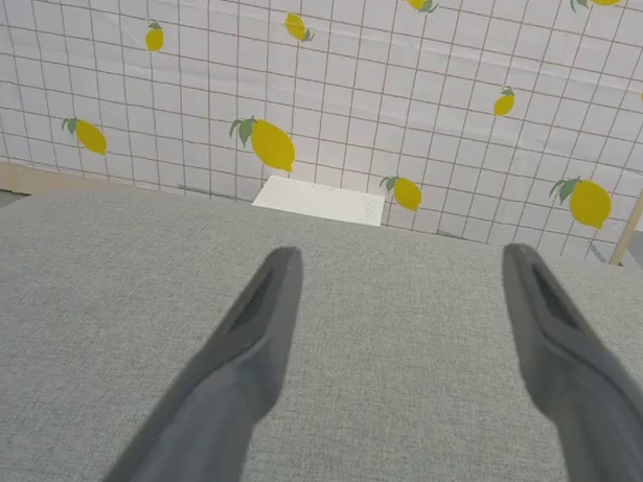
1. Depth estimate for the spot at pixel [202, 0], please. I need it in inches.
32.7 in
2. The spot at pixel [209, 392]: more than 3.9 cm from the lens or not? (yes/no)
yes
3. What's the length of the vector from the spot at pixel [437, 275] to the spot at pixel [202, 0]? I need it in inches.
26.5 in
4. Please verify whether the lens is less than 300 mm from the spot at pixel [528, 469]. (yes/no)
yes
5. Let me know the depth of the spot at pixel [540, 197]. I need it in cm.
90.4 cm
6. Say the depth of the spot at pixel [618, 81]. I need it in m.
0.774 m
